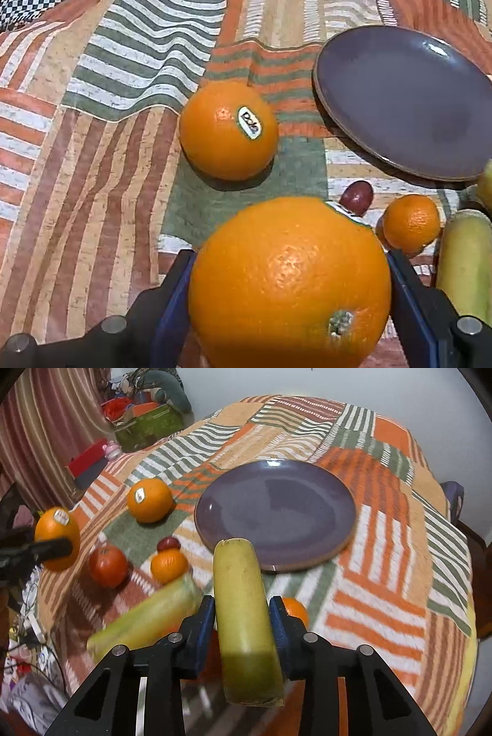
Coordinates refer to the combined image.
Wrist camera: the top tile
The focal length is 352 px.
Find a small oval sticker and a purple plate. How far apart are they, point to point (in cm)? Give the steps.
Small oval sticker: at (251, 124), depth ≈ 20.6 cm
Purple plate: at (413, 103), depth ≈ 29.9 cm
Gap in the image plane ≈ 13.6 cm
Depth gap = 29.9 - 20.6 = 9.3 cm
Distance = sqrt(gap in the image plane^2 + depth gap^2) = sqrt(13.6^2 + 9.3^2) = 16.5 cm
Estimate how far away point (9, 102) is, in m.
0.204
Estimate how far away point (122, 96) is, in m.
0.261
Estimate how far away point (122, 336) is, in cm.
6.6
